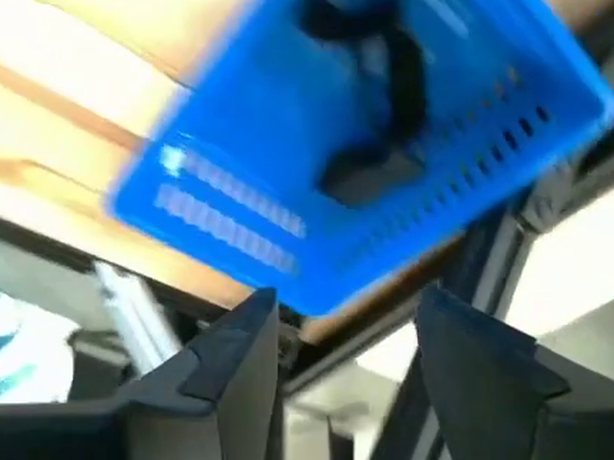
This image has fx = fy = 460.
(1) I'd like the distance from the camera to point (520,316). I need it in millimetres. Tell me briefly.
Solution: The distance from the camera to point (520,316) is 328 millimetres.
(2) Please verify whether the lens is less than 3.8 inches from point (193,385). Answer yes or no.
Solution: Yes
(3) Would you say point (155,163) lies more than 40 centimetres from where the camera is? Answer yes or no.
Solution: No
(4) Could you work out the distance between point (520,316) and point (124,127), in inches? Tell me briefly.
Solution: Straight-line distance, point (520,316) to point (124,127): 11.2 inches.
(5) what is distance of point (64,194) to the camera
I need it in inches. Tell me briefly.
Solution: From the viewpoint of this photo, point (64,194) is 9.6 inches away.
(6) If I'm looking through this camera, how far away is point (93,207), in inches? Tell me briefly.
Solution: From the viewpoint of this photo, point (93,207) is 9.9 inches away.
